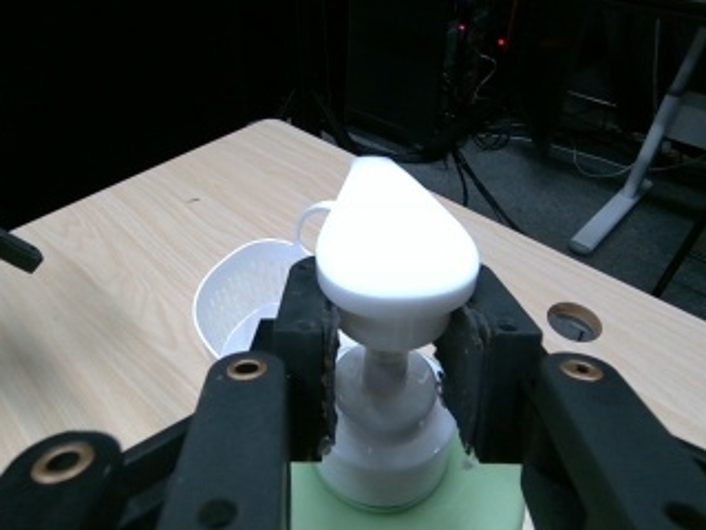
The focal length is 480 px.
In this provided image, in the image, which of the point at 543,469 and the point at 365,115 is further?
the point at 365,115

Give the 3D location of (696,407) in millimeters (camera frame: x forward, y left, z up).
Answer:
(394, -281, -117)

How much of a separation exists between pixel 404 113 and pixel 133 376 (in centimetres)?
159.1

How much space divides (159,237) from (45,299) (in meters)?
0.133

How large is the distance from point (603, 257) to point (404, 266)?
1576 millimetres

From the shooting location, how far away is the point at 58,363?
0.422 meters

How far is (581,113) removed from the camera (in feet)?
7.013

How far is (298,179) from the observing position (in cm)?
64.1

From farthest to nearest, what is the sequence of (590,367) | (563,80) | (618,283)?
1. (563,80)
2. (618,283)
3. (590,367)

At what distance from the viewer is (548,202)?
5.521 ft

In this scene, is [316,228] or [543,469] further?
[316,228]

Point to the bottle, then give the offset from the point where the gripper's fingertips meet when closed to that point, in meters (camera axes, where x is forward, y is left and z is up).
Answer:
(396, 257), offset (-0.026, -0.001, 0.008)

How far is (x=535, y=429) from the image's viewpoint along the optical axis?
73 millimetres

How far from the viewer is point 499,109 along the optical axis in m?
2.102

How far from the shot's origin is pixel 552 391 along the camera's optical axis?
0.066m

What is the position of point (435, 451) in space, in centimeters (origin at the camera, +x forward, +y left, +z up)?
(12.0, -2.1, -4.7)

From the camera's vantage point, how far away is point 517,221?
1.603 metres

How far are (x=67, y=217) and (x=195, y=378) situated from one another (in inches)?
12.56
